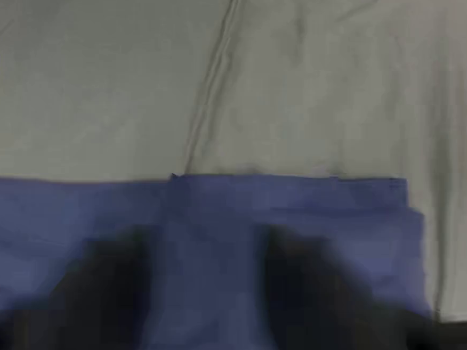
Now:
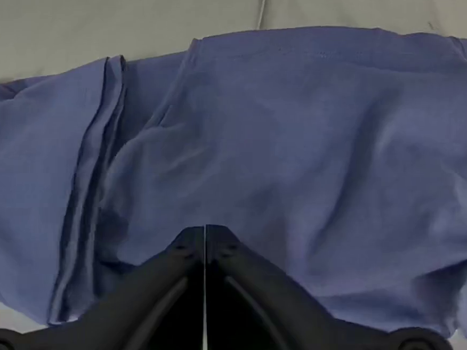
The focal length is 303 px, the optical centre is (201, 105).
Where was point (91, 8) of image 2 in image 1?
[57, 122]
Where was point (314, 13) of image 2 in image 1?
[228, 158]
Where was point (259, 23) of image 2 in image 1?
[185, 168]
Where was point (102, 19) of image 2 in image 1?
[65, 136]
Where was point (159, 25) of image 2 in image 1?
[106, 153]
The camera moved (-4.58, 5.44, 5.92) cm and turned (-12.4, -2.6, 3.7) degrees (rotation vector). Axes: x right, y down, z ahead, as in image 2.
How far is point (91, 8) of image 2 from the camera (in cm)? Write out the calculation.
In image 1: (57, 122)
Lens distortion: too large to triangulate
Depth ≈ 27.9 cm
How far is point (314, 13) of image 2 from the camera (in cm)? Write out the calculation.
In image 1: (228, 158)
Lens distortion: too large to triangulate
Depth ≈ 20.5 cm
